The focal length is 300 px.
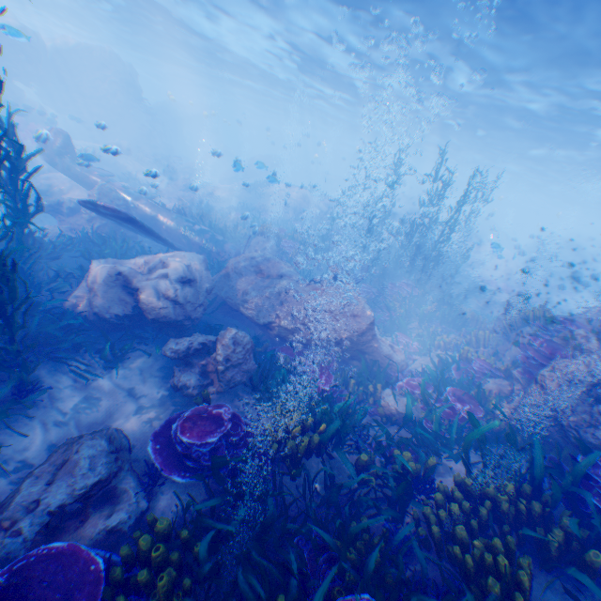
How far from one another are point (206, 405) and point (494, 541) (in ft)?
16.2

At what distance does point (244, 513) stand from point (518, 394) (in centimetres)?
705

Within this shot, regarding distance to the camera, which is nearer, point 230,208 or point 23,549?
point 23,549

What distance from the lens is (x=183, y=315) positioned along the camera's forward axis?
801 cm

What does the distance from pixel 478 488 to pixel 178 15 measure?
106ft

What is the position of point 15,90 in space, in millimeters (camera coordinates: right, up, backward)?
(-21799, 16053, -22984)

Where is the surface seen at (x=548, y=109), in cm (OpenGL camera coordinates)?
(1545, 1188, -1869)

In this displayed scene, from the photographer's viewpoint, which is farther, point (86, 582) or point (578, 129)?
point (578, 129)

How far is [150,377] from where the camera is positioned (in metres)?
7.41

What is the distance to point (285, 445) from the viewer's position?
6.17 m

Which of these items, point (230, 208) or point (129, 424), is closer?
point (129, 424)

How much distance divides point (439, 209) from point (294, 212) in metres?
14.0

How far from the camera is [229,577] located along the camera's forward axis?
3.88 metres

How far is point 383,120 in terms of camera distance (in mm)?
34281

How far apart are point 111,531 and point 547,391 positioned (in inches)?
324

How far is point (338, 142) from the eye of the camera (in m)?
64.9

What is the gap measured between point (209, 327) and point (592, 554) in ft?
27.6

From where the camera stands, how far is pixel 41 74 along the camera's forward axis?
24266 mm

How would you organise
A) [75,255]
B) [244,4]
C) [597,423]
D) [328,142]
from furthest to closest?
[328,142] > [244,4] > [75,255] > [597,423]

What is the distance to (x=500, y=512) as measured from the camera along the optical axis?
457 centimetres

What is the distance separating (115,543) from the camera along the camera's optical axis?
14.1ft

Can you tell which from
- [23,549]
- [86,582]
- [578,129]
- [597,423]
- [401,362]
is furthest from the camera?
[578,129]

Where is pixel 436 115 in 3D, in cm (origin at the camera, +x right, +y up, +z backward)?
(1198, 1637, -2653)
